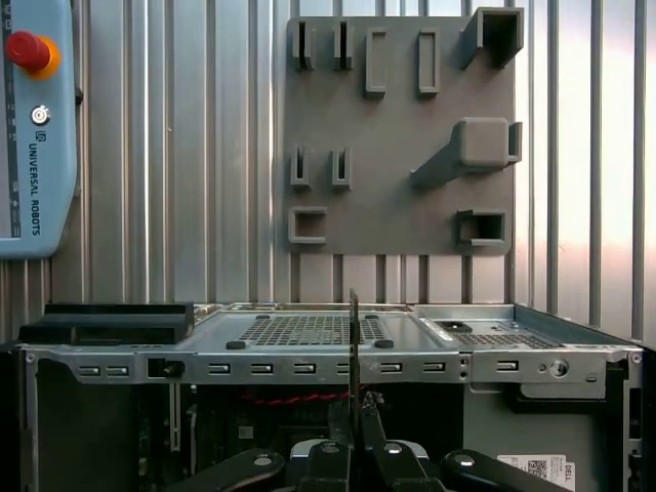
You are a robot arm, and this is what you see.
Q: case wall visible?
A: yep
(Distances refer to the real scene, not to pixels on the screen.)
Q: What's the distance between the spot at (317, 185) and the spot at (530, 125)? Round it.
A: 20 centimeters
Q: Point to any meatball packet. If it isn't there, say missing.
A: missing
